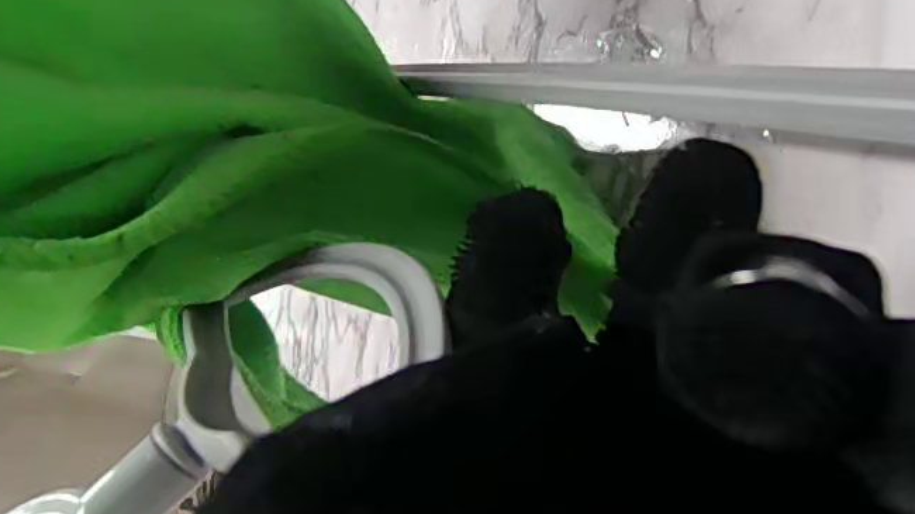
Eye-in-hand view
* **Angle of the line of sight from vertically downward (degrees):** 64°
